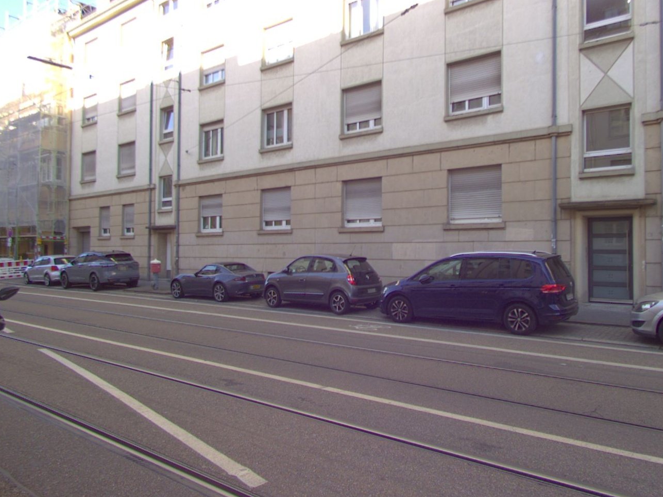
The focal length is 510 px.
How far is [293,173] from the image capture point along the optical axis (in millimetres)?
19652

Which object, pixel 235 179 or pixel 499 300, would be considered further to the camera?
pixel 235 179

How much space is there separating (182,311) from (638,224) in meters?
11.7

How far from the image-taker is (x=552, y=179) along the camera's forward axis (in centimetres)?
1363

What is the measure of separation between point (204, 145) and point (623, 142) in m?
16.9

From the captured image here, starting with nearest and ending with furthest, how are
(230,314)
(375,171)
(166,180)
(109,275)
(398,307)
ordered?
(398,307) → (230,314) → (375,171) → (109,275) → (166,180)

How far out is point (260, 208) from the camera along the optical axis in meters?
20.9

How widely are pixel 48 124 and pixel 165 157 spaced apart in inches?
476

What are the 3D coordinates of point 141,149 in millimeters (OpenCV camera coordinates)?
(-9789, -4961, 26538)

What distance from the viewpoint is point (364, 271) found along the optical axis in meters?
13.8

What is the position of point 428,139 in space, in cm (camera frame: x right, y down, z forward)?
(304, -332, 1603)

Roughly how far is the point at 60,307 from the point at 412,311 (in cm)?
1001

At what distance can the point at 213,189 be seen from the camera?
22.7m

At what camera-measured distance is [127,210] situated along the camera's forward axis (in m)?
27.6

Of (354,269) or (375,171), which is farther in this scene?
(375,171)

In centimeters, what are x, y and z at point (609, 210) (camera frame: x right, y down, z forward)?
(698, -92, 1277)

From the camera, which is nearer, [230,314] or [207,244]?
[230,314]

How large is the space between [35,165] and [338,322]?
85.5ft

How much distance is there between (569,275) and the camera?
34.3 feet

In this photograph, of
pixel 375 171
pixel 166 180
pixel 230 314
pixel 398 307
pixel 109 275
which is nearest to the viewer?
pixel 398 307

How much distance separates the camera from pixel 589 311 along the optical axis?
12.8m

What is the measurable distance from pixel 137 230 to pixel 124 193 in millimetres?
2288

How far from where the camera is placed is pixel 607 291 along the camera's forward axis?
13265mm
